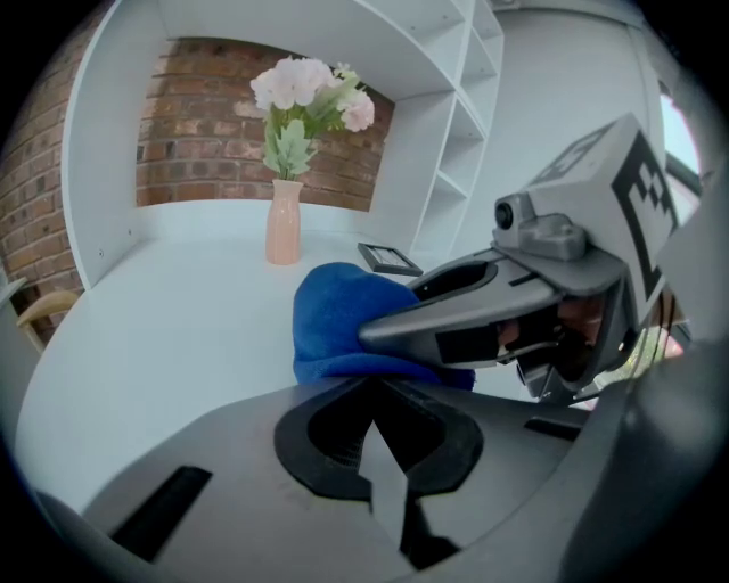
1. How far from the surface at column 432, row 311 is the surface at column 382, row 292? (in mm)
approx. 38 millimetres
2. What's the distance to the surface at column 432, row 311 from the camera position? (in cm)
approx. 7.6 centimetres
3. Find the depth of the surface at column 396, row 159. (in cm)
approx. 46.0 centimetres
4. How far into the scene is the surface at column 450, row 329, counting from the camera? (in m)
approx. 0.065 metres
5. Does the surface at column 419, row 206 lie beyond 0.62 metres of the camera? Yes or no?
no
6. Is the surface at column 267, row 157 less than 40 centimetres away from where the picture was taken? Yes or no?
yes
